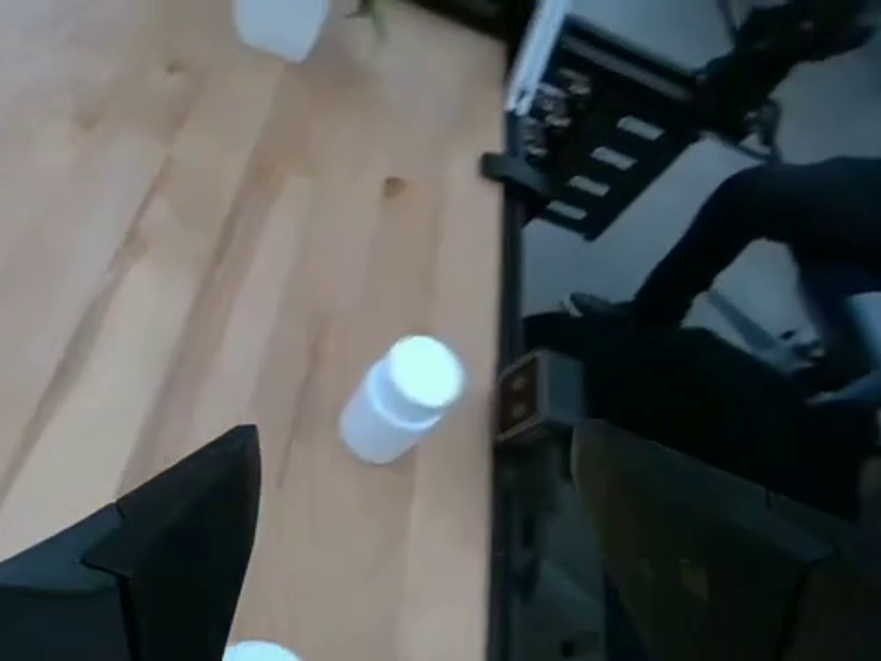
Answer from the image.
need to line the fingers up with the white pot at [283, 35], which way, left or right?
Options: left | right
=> left
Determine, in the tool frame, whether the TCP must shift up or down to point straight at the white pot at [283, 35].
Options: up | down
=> up
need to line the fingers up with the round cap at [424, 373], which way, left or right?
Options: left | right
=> right
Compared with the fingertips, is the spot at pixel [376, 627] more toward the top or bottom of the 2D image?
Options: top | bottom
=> bottom
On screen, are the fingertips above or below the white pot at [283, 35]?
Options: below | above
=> below
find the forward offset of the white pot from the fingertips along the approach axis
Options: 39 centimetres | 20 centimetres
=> 39 centimetres
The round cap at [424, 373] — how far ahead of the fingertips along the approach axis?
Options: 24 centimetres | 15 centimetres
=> 15 centimetres
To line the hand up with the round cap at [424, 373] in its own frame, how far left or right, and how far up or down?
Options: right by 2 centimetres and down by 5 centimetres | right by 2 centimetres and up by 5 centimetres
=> right by 2 centimetres and down by 5 centimetres
